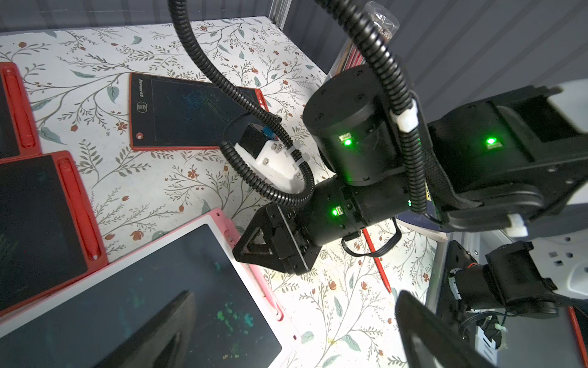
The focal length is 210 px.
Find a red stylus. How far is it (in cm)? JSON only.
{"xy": [80, 215], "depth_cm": 21.9}
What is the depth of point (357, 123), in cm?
11.8
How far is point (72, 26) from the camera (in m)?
0.350
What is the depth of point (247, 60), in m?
0.472
